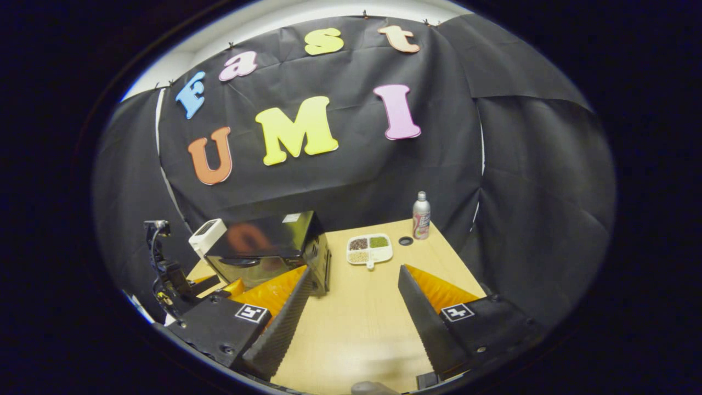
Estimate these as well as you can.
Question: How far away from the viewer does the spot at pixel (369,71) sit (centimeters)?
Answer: 58.1 centimeters from the camera.

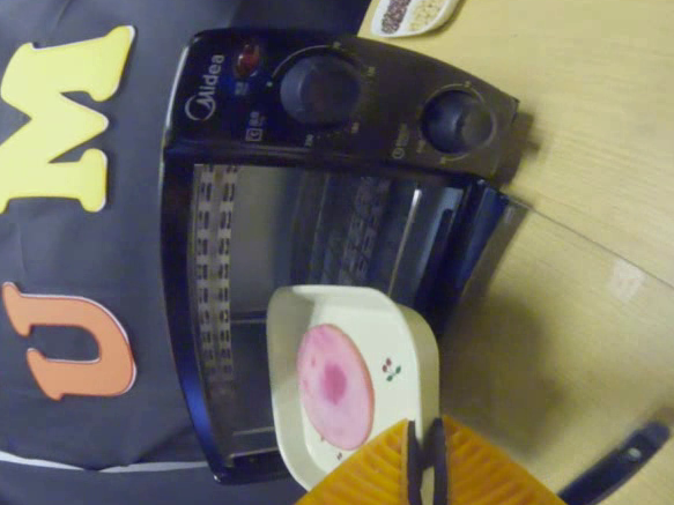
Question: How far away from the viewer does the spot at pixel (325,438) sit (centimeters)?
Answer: 22.5 centimeters from the camera.

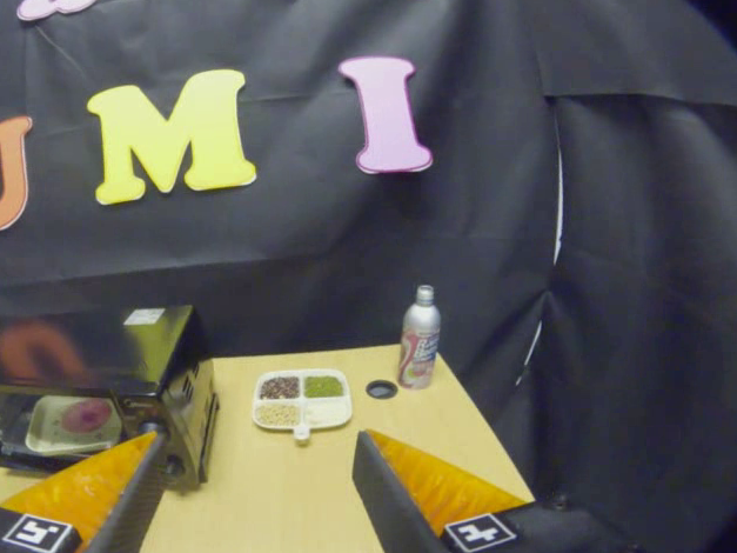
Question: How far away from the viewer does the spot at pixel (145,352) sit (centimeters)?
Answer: 36.4 centimeters from the camera.

